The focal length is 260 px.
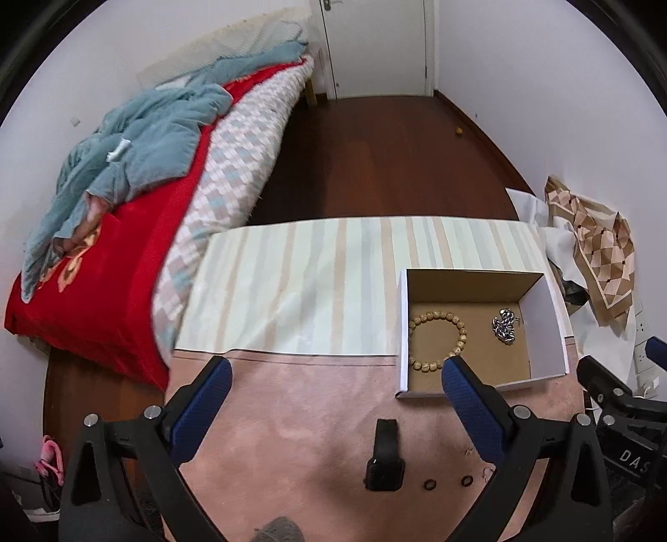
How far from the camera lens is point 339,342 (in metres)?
0.292

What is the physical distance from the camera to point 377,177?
113.0 centimetres

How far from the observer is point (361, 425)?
240 mm

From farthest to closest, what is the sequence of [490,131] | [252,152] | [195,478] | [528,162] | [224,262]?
1. [490,131]
2. [528,162]
3. [252,152]
4. [224,262]
5. [195,478]

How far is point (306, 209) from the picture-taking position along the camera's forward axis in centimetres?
106.5

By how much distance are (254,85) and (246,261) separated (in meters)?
1.044

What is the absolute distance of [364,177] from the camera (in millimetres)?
1141

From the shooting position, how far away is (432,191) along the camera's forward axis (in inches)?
41.28

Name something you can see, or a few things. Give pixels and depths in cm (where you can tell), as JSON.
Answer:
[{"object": "bed", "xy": [125, 234], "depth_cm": 38.0}, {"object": "wooden bead bracelet", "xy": [438, 340]}, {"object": "black watch", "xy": [386, 457], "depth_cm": 18.3}, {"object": "open cardboard box", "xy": [402, 317], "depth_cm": 22.4}, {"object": "striped cloth", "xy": [313, 275], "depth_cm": 33.5}]

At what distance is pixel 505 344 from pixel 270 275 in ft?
1.073

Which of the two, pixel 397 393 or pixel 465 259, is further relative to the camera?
pixel 465 259

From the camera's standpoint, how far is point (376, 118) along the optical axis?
1496mm

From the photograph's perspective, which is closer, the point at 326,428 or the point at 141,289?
the point at 326,428

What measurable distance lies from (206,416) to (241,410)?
0.216 meters

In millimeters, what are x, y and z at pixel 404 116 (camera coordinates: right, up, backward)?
(488, 1177, -1487)

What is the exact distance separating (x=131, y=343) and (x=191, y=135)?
1.687 feet

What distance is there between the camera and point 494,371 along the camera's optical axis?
0.801ft

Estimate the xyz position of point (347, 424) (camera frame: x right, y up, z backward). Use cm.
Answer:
(1.3, -15.0, -24.2)
